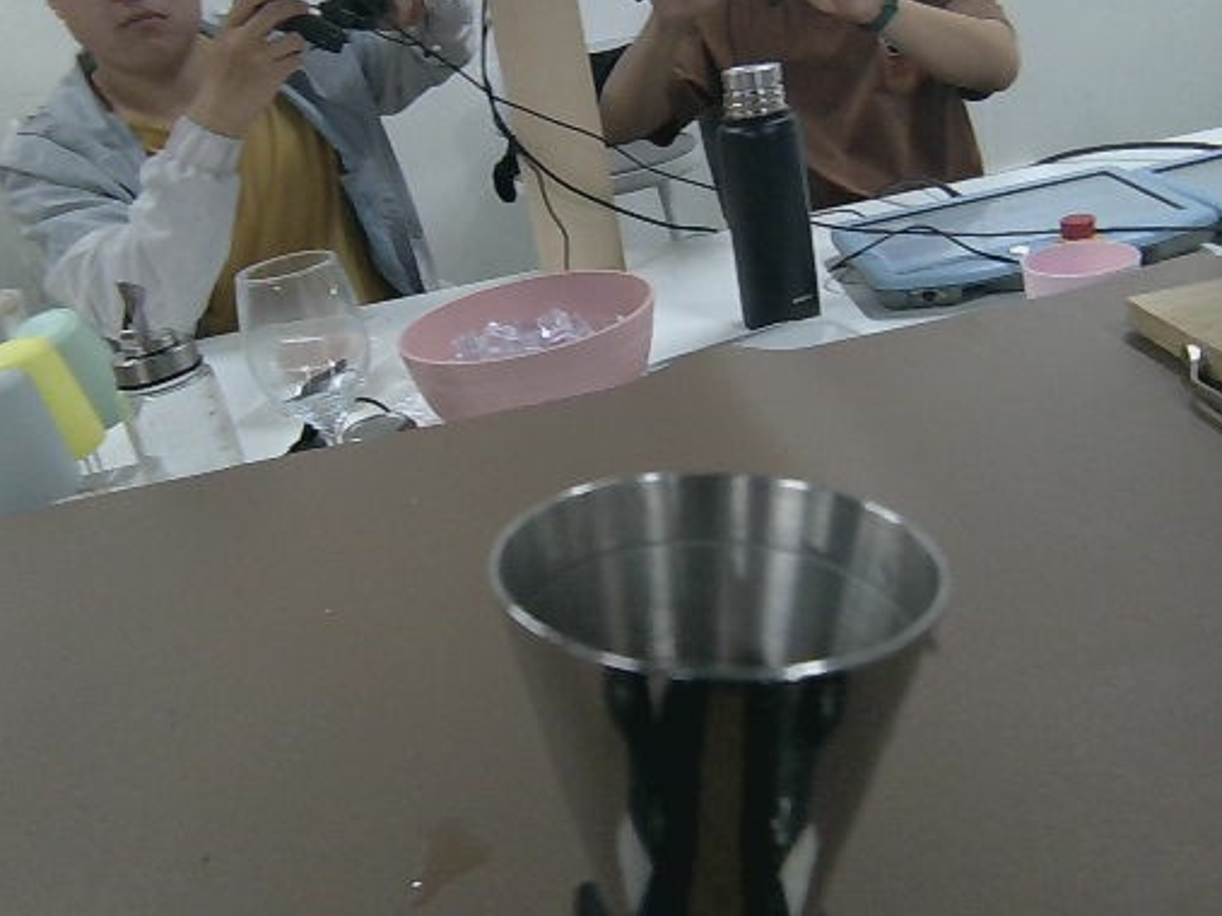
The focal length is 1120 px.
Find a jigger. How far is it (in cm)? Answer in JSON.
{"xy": [707, 721], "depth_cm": 17.2}
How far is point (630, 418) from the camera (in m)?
0.601
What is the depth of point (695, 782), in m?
0.177
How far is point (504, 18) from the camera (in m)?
1.144
